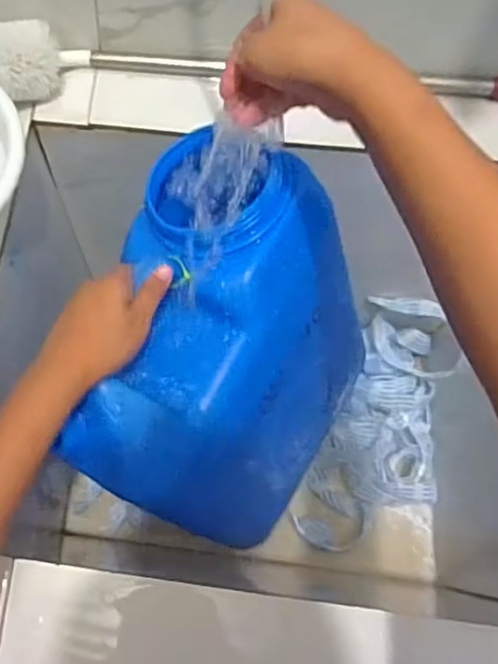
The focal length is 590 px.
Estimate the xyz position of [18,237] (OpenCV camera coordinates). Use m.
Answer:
(-0.237, -0.096, 0.560)

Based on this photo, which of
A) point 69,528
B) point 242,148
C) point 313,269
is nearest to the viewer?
point 242,148

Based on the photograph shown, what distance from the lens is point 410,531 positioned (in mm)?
883

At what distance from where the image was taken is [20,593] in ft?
1.388

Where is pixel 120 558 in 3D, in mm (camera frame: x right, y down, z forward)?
(-188, 314, 798)

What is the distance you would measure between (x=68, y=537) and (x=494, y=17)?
29.71 inches

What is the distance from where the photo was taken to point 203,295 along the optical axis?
48.8 cm

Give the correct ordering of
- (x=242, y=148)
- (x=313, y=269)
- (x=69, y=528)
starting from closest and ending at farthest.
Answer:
1. (x=242, y=148)
2. (x=313, y=269)
3. (x=69, y=528)

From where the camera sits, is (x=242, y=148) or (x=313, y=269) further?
(x=313, y=269)

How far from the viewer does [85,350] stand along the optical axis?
399 millimetres

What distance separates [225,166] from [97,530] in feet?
1.883

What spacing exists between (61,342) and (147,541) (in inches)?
19.34

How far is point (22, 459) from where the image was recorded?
0.351 meters

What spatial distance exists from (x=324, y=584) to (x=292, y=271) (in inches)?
20.39

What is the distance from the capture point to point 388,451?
2.991 ft

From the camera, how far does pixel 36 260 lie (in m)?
0.582

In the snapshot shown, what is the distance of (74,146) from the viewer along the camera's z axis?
67.0cm

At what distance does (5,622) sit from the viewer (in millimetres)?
414

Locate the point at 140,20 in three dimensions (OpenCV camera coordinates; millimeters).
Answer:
(-110, -297, 555)

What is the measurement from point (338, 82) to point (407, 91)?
0.123 feet

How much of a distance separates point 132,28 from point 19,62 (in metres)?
0.117

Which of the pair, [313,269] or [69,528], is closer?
[313,269]
